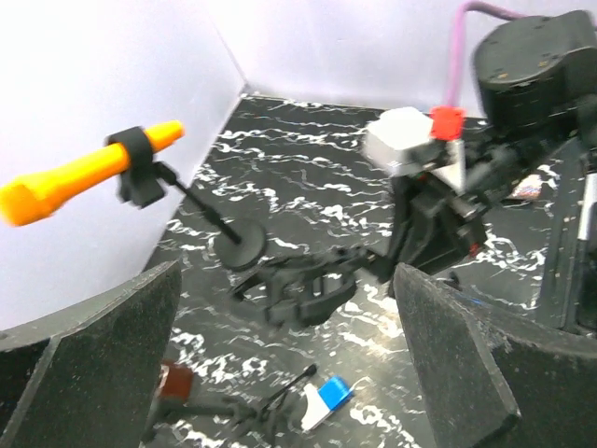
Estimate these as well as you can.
The depth of the spot at (18,173) is 0.544 m.
Taking depth into account, the spot at (311,126) and the spot at (450,153) are 0.595 m apart.
When the spot at (457,333) and the spot at (450,153) are compared by camera distance, the farther is the spot at (450,153).
The spot at (146,152) lies at roughly 0.454 m from the camera.
The distance from the spot at (20,236) to the spot at (457,333) is 0.662 m.
The spot at (20,236) and the spot at (496,338) differ in depth, and the closer of them is the spot at (496,338).
The spot at (311,126) has a depth from the camera of 0.815 m.
The estimated distance from the spot at (496,338) to the spot at (18,173) is 0.661 m.
